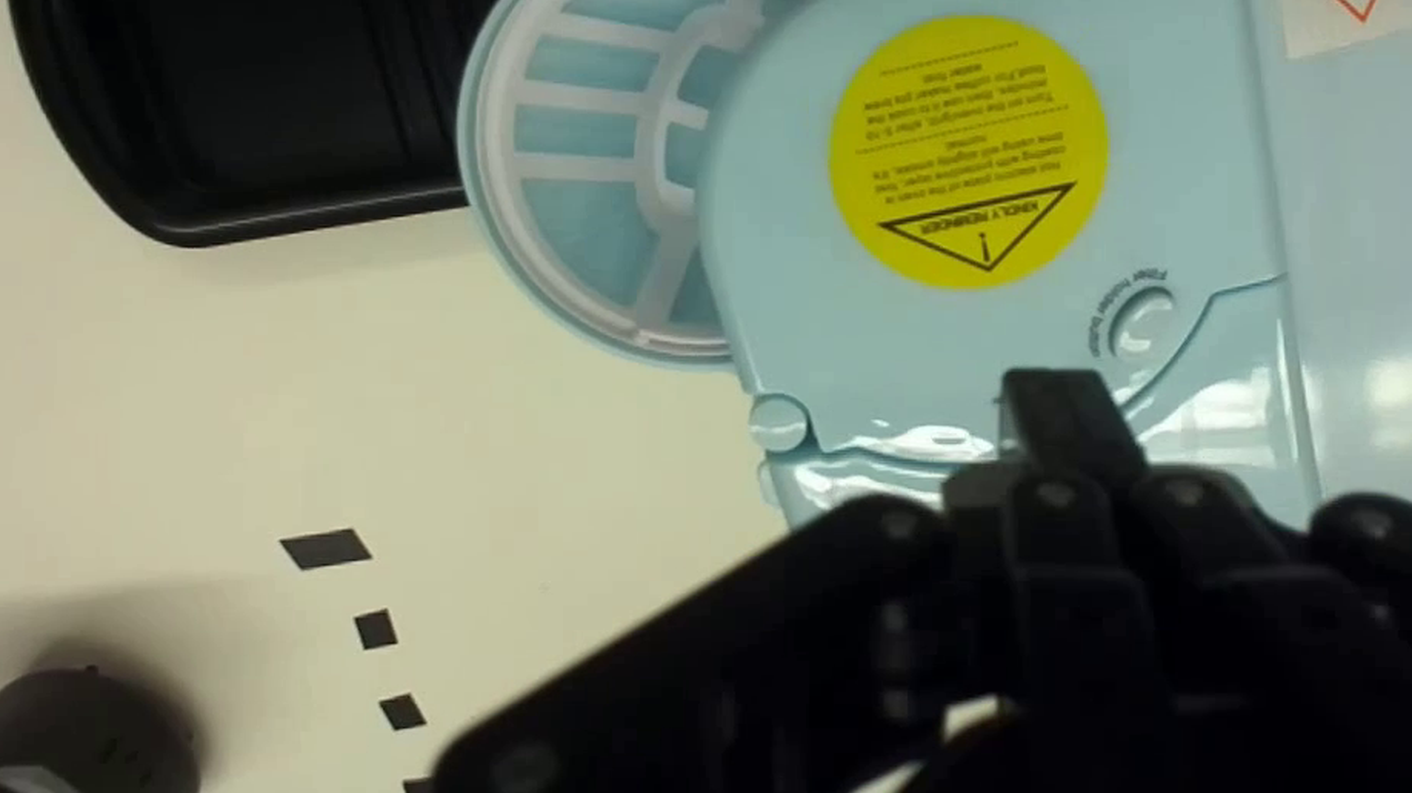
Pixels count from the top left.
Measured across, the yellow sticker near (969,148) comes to 6.5 centimetres.
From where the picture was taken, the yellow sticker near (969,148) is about 26.4 centimetres away.
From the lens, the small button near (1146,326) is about 27.6 centimetres away.
